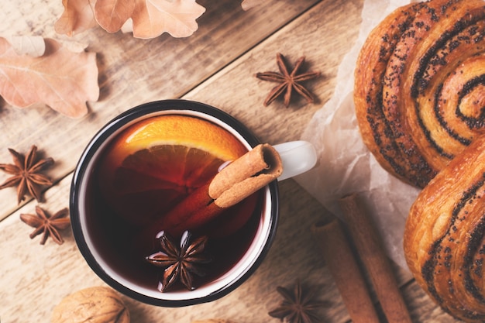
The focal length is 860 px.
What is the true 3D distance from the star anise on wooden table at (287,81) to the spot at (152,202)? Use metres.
0.086 m.
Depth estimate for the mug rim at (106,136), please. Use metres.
0.346 m.
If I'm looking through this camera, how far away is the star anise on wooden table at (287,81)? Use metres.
0.394 m.
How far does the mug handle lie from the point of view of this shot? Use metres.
0.336 m.
